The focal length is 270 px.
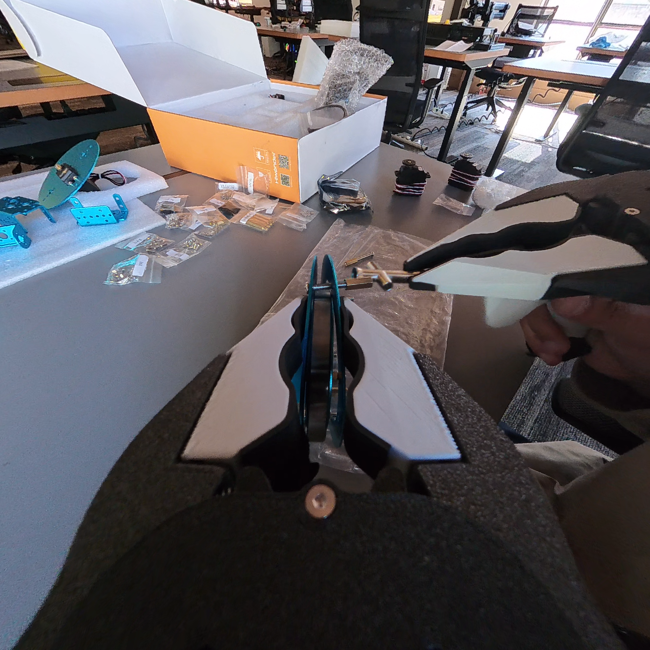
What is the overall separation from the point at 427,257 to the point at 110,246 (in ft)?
1.24

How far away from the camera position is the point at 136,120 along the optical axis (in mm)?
1015

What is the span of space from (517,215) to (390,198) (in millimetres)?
318

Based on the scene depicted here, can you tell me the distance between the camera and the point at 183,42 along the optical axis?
664 millimetres

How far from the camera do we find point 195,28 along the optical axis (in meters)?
0.63

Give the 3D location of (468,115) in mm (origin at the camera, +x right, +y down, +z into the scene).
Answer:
(1824, -2657, 3461)

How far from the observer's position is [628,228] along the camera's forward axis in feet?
0.46

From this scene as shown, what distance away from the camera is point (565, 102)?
290.5 cm

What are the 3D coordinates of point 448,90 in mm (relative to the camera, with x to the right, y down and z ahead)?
(1905, -3615, 4199)

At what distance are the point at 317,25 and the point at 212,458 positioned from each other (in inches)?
165.12

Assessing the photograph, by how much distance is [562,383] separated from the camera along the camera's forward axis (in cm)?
34.7

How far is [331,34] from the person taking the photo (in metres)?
2.20

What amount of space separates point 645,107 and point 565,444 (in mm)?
2036

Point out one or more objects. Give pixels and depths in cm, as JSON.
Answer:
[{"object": "blue disc assembly", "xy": [321, 337], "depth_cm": 11.9}, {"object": "plastic sheet", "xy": [397, 309], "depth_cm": 28.7}, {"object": "brass standoff", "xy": [358, 283], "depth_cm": 14.9}]

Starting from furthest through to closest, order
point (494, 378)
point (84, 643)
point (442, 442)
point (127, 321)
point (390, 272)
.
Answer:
point (127, 321) → point (494, 378) → point (390, 272) → point (442, 442) → point (84, 643)

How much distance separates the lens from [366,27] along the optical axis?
1699mm

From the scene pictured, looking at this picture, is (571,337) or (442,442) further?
(571,337)

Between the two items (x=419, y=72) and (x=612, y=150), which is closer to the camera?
(x=612, y=150)
